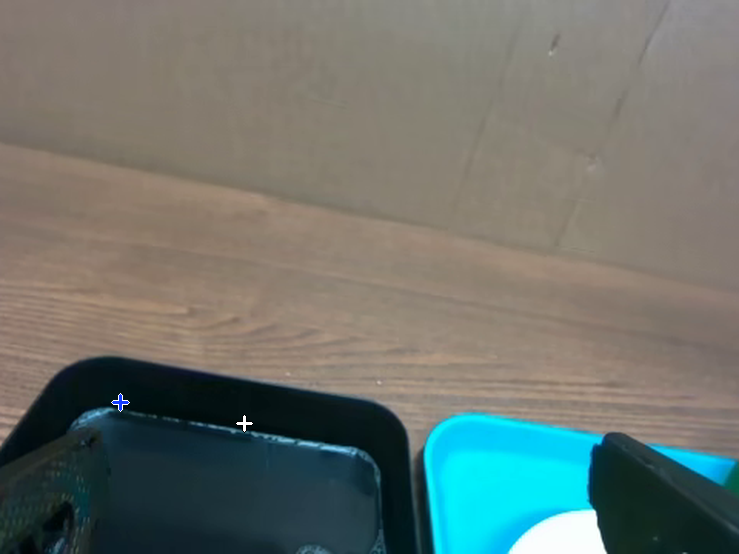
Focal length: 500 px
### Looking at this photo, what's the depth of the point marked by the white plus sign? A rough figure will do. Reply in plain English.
It's about 283 mm away.

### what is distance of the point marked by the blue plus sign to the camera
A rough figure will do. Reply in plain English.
273 mm from the camera.

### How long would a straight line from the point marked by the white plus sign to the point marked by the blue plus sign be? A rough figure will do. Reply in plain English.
Around 69 mm, point to point.

